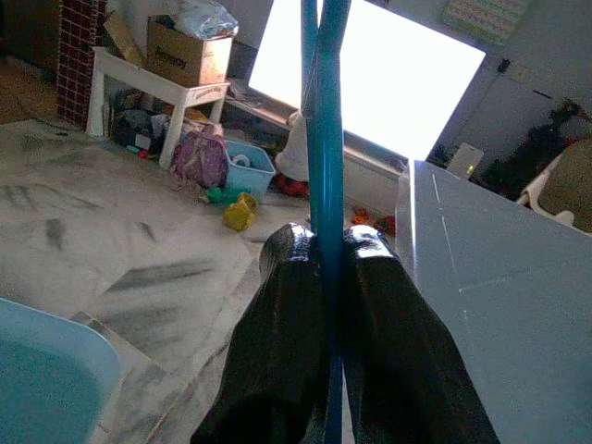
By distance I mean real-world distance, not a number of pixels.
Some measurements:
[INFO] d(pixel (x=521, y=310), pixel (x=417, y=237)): 11 cm
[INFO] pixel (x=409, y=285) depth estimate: 7 cm
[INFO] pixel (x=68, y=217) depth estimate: 126 cm
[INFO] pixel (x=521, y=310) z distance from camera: 32 cm
